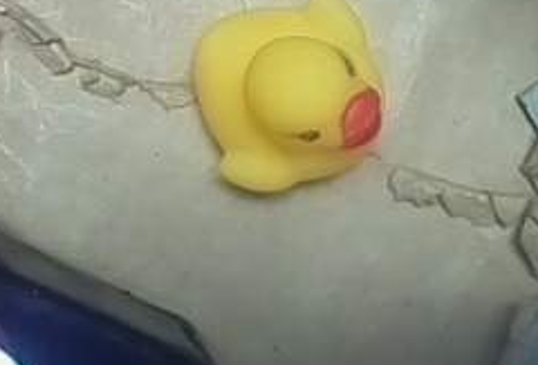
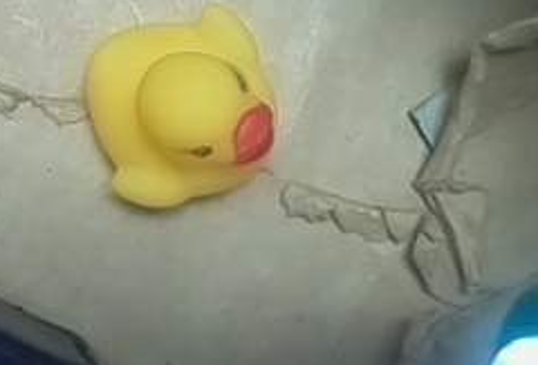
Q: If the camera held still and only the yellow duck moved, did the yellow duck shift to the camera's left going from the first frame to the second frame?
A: yes
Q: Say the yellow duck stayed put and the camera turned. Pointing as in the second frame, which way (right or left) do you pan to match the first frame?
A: left
